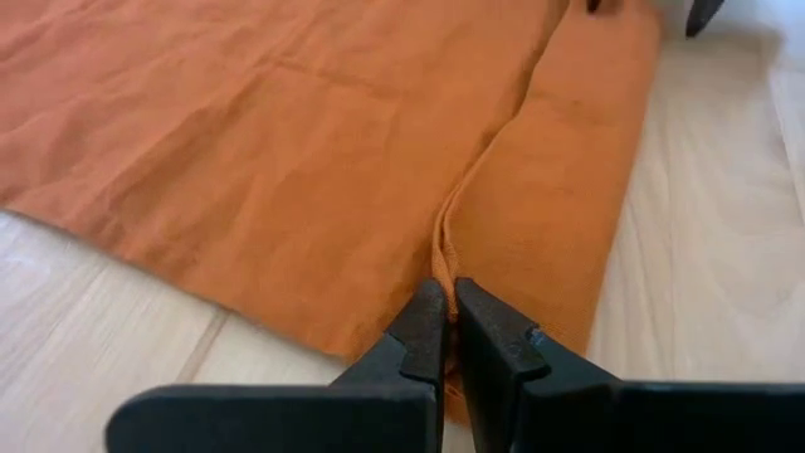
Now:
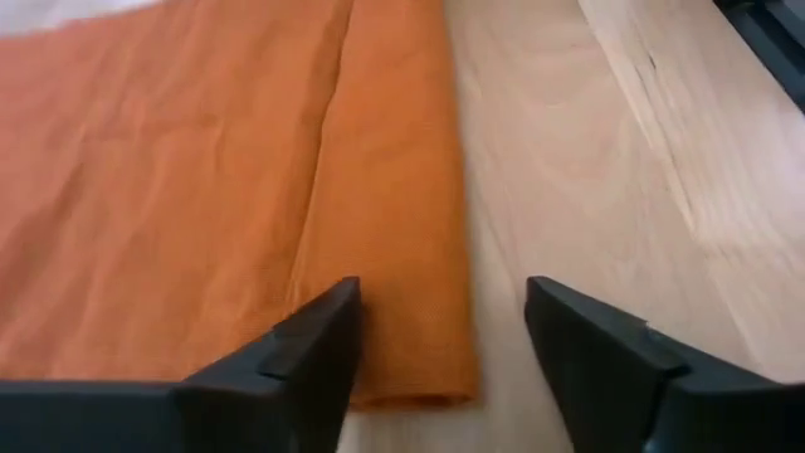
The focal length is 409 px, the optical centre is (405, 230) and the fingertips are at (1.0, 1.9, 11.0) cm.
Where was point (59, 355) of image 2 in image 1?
[207, 254]
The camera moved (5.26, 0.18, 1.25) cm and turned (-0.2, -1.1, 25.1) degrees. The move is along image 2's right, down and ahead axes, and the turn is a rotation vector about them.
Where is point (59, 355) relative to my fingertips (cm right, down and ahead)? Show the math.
Same point in image 1: (207, 254)
Lens distortion: small
Without the rotation = (207, 254) rotated by (0.2, 1.1, -25.1) degrees = (245, 332)
Shift in x = 245 - 59 = 186 px
Pixels from centre = 245 - 405 = -160 px
Depth = (focal length × move right - pixels from centre × move ahead) / shift = (409 × 5.26 - (-160) × 1.25) / 186 = (2151.34 - (-200)) / 186 = 2351.34 / 186 = 12.6 cm
Right of the camera = (x - centre x) × depth / focal length = (59 - 405) × 12.6 / 409 = -10.7 cm
Down from the camera = (y - centre y) × depth / focal length = (355 - 230) × 12.6 / 409 = 3.9 cm
From the fingertips = (right, down, depth) - fingertips = (-10.7, 3.9, 12.6) - (1.0, 1.9, 11.0) = (-11.7, 2.0, 1.6) cm
Between the fingers? no
